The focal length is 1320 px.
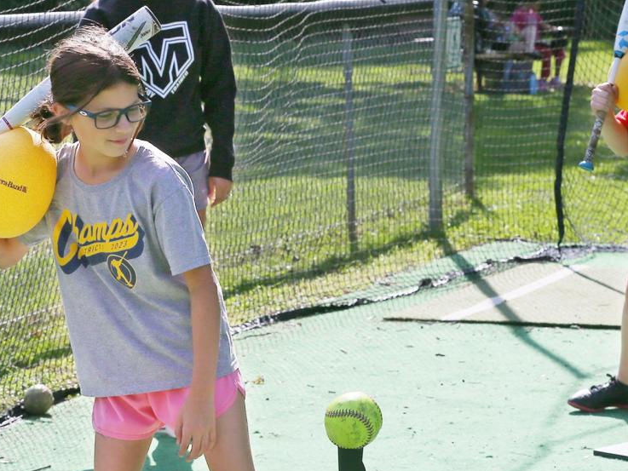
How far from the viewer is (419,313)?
7.72 metres

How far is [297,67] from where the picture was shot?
9.54m

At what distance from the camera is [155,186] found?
10.3 ft

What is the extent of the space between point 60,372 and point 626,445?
2.79m

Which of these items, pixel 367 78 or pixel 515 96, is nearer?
pixel 367 78

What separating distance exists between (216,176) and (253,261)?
3.34m

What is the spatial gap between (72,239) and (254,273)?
5.34m

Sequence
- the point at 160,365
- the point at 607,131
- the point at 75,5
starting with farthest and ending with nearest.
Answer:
the point at 75,5, the point at 607,131, the point at 160,365

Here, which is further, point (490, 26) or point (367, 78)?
point (490, 26)

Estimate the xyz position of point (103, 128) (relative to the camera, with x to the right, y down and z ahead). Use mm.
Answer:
(-496, -253, 3125)

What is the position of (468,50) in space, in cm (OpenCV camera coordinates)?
(121, -145, 1041)

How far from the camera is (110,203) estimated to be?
3.17m

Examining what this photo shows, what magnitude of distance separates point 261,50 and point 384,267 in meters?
2.70

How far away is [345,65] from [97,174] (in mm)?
6337

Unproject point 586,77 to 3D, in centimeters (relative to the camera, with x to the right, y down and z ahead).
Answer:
(322, -186, 1559)

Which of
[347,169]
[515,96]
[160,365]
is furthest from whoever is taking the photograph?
[515,96]

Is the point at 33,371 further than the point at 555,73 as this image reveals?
No

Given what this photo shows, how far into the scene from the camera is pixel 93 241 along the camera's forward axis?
3197mm

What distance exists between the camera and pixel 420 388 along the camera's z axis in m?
6.24

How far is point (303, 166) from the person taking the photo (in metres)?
9.74

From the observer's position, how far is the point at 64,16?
625 centimetres

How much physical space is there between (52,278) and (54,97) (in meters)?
4.52

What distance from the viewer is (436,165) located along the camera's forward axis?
1004 centimetres
